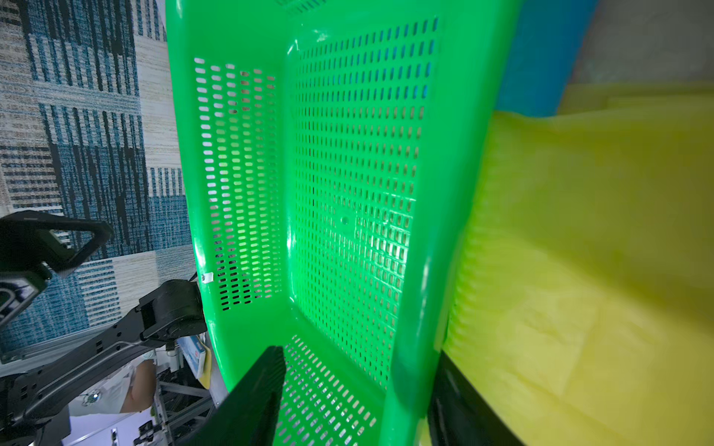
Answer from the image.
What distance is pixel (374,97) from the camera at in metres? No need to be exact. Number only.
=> 0.18
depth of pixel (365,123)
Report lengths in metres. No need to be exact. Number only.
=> 0.19
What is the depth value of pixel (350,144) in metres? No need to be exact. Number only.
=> 0.20
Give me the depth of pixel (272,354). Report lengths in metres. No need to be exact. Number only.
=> 0.09
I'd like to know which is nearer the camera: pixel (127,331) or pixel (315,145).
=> pixel (315,145)
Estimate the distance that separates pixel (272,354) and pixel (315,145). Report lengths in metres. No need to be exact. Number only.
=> 0.18
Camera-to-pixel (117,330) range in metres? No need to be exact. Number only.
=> 0.40
